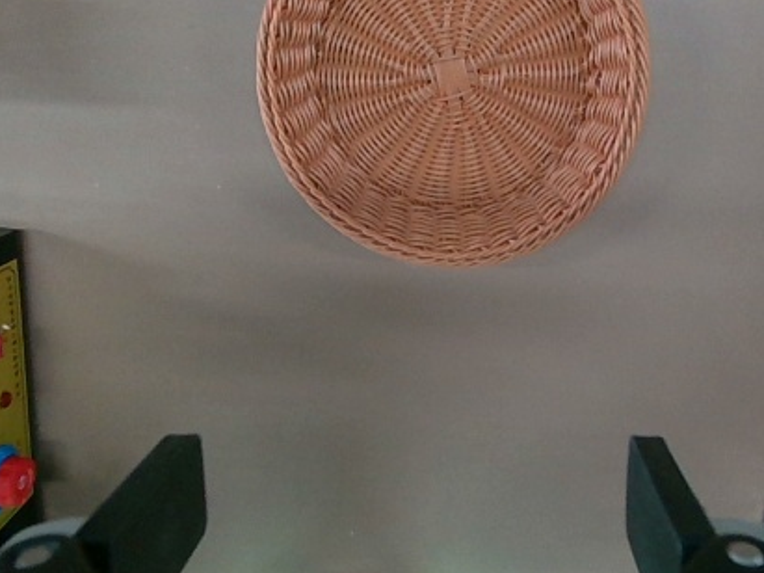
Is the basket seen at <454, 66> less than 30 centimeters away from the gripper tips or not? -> Nope
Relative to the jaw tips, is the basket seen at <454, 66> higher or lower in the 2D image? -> Higher
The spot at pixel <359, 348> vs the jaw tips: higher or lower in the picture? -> Higher
